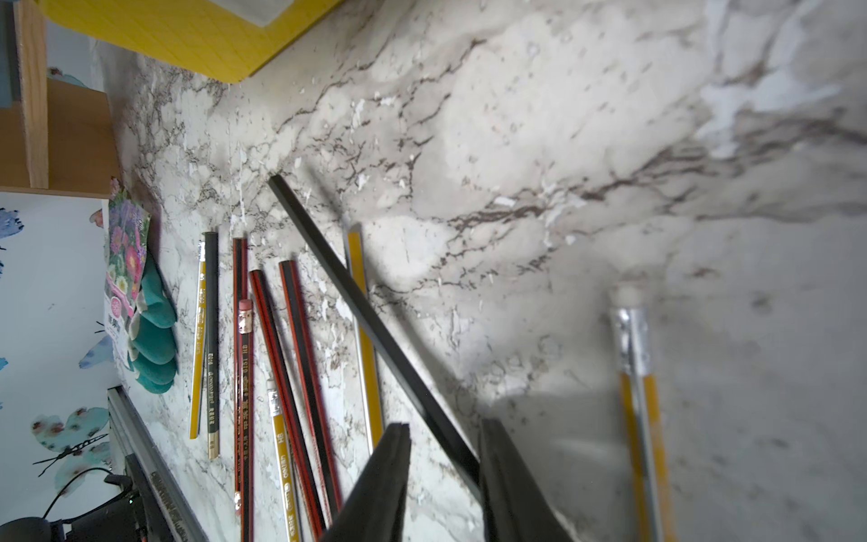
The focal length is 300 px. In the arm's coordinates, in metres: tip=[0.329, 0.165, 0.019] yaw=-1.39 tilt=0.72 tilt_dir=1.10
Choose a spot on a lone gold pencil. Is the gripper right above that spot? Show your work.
Lone gold pencil: at (638, 398)
Going straight down, the gripper lands at: (442, 438)
Error right in the picture ≈ 0.051 m
Error up in the picture ≈ 0.024 m
Picture right, in the arm's axes = (cos(yaw), sin(yaw)) = (cos(-1.39), sin(-1.39)) = (0.180, -0.984)
Picture up, in the arm's axes = (-sin(yaw), cos(yaw)) = (0.984, 0.180)
Move = error right × picture right + error up × picture up = 0.051 × (0.180, -0.984) + 0.024 × (0.984, 0.180) = (0.033, -0.046) m
New position = tip + move = (0.329, 0.165) + (0.033, -0.046) = (0.362, 0.119) m
Distance to move = √(0.033² + (-0.046)²) = 0.057 m
Lined up (within 0.02 m)? 0.057 ≥ 0.02, so no
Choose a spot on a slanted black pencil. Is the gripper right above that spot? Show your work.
Slanted black pencil: at (356, 291)
Going straight down, the gripper lands at: (442, 438)
Error right in the picture ≈ -0.040 m
Error up in the picture ≈ 0.041 m
Picture right, in the arm's axes = (cos(yaw), sin(yaw)) = (cos(-1.39), sin(-1.39)) = (0.180, -0.984)
Picture up, in the arm's axes = (-sin(yaw), cos(yaw)) = (0.984, 0.180)
Move = error right × picture right + error up × picture up = -0.040 × (0.180, -0.984) + 0.041 × (0.984, 0.180) = (0.033, 0.047) m
New position = tip + move = (0.329, 0.165) + (0.033, 0.047) = (0.362, 0.212) m
Distance to move = √(0.033² + 0.047²) = 0.057 m
Lined up (within 0.02 m)? 0.057 ≥ 0.02, so no
